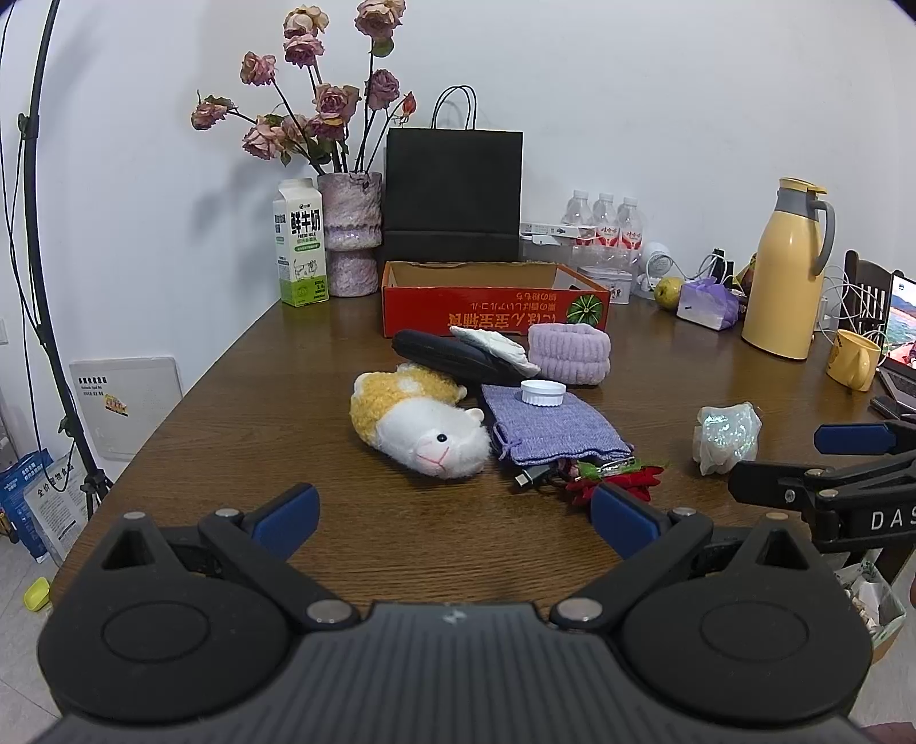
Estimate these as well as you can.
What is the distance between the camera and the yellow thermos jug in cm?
The distance from the camera to the yellow thermos jug comes out to 53.8 centimeters.
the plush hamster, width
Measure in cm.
To fit around the plush hamster, the fingers should spread 11.1 centimeters.
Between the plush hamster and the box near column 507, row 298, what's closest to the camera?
Of the plush hamster and the box near column 507, row 298, the lower depth value goes to the plush hamster.
